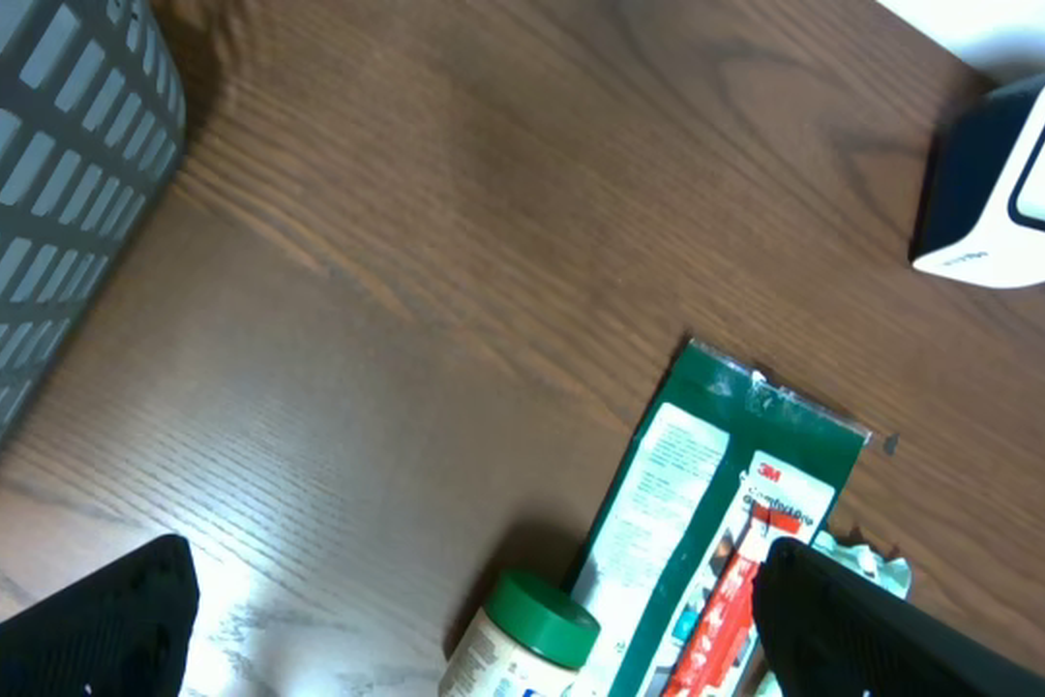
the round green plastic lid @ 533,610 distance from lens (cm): 34
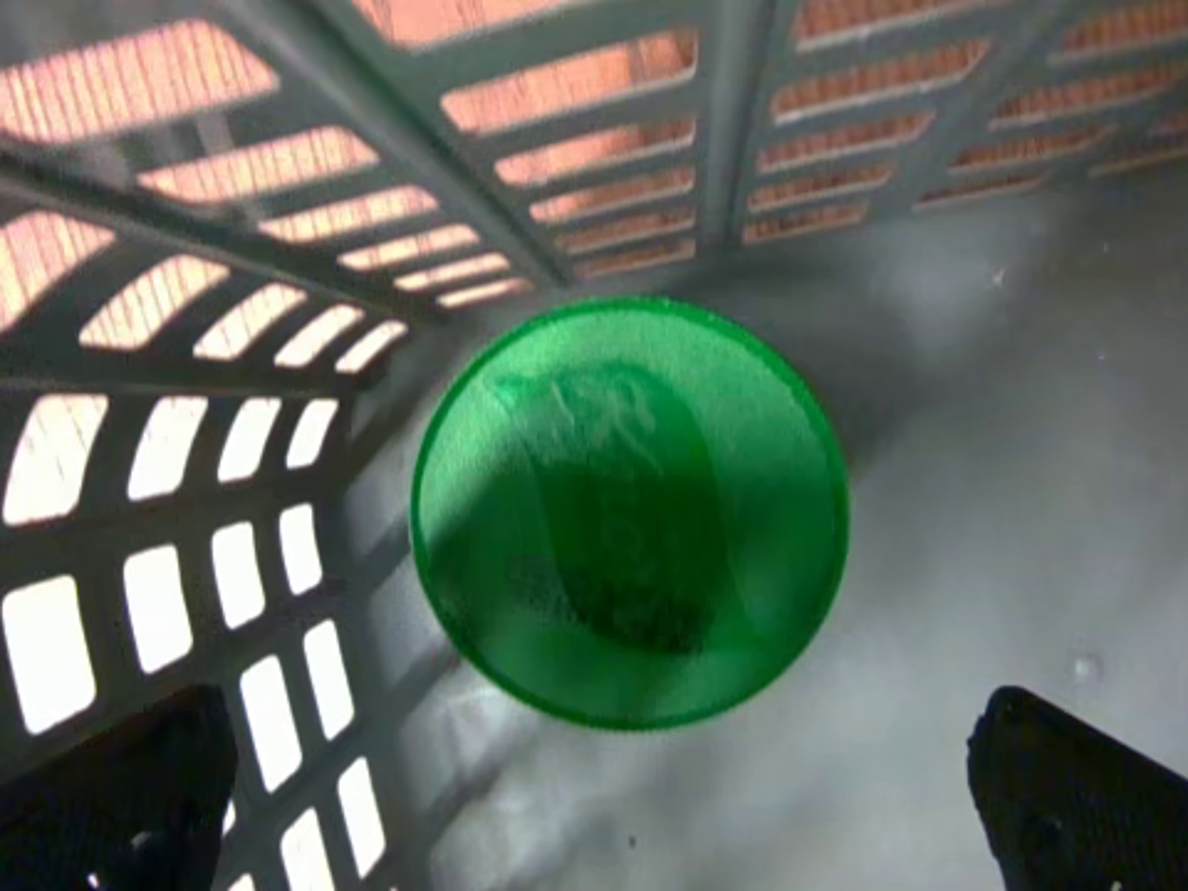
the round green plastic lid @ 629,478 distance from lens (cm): 12
